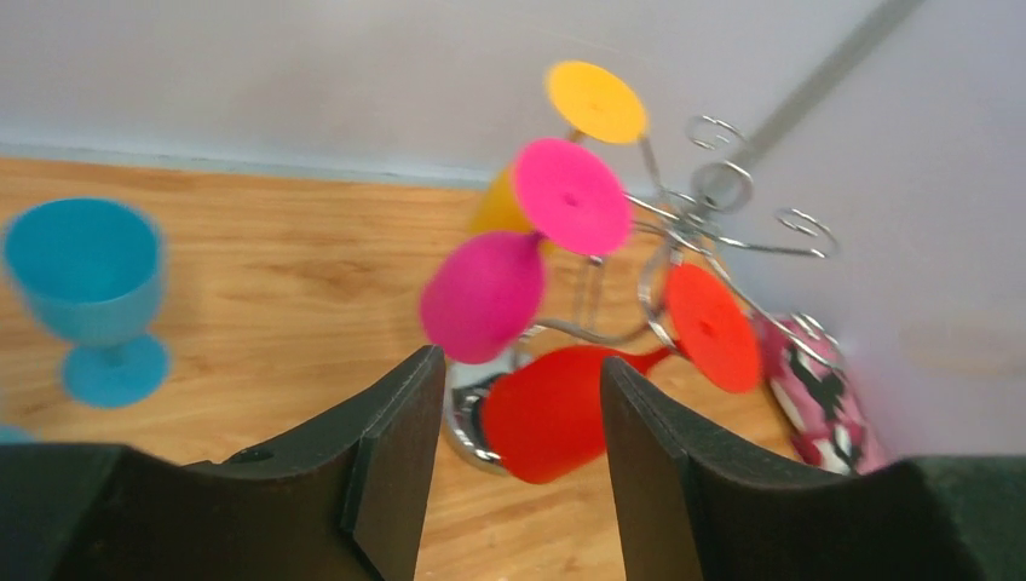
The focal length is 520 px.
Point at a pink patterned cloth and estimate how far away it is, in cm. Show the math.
Pixel: (835, 442)
Opposite edges: (783, 409), (843, 379)
Apparent size = sqrt((843 - 783)^2 + (409 - 379)^2) = 67 px
Physical size ≈ 9.8 cm
Distance = focal length * physical size / apparent size = 520 * 9.8 / 67 = 76.1 cm
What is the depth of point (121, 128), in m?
0.542
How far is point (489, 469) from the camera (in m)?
0.527
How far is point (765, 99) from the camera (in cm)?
85.6
